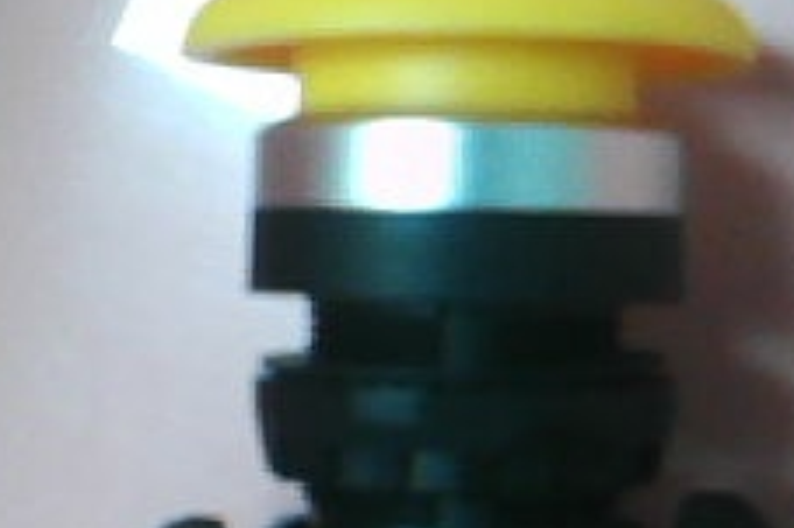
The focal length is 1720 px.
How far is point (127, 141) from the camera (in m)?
0.14
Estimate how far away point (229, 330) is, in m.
0.14
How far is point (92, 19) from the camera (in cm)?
14.0
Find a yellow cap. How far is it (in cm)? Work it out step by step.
Location: (466, 40)
Endpoints: (190, 32), (753, 46)
Size in the image = √((753 - 190)² + (46 - 32)²) = 563 px
Actual size ≈ 3.6 cm
Depth = focal length · actual size / size in the image = 1720 · 3.6 / 563 = 11.0 cm
